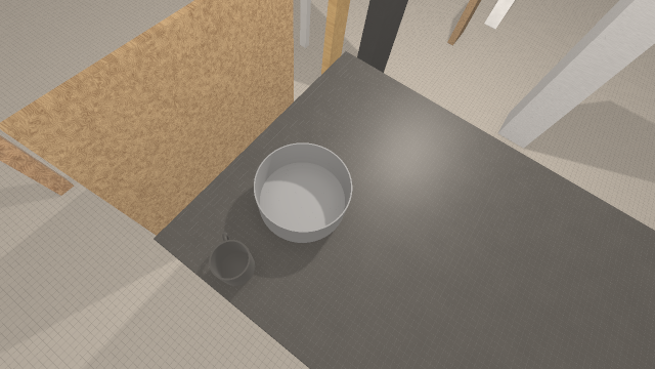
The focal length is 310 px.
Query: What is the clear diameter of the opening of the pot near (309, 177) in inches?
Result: 10 inches
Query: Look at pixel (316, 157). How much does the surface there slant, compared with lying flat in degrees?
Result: 89°
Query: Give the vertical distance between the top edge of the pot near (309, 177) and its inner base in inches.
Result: 4 inches
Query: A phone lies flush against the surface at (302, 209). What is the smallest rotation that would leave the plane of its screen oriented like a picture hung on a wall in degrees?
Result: 90°
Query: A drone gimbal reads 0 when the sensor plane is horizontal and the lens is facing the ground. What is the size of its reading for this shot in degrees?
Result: 26°
